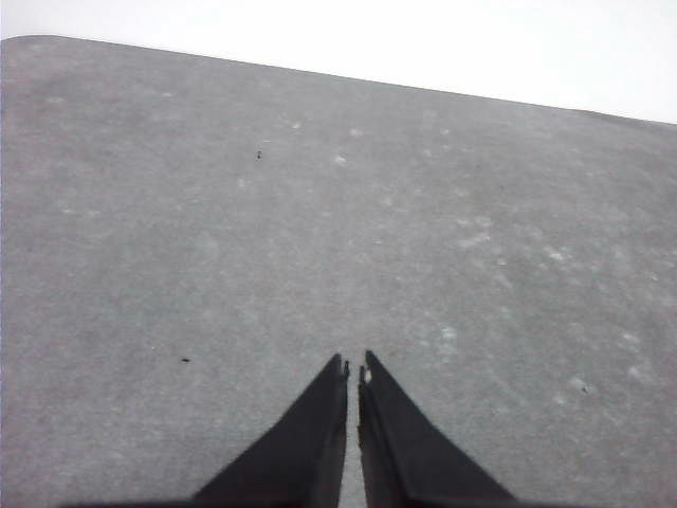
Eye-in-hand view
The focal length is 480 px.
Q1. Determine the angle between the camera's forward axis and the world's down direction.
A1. Approx. 54°

